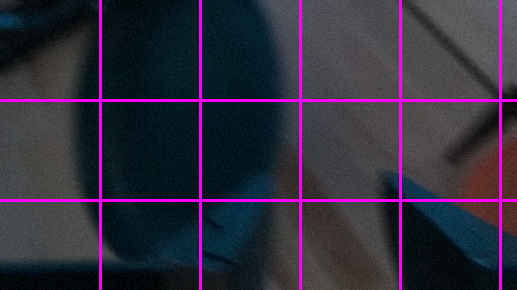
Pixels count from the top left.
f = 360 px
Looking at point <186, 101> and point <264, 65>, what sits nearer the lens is point <264, 65>.
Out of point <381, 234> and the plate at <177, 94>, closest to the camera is the plate at <177, 94>.
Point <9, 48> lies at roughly 18.8 in from the camera.
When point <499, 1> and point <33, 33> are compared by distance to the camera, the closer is point <499, 1>.
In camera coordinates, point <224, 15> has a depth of 8.3 in.
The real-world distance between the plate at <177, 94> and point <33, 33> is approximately 12.4 in.
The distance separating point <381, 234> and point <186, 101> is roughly 8.7 in.
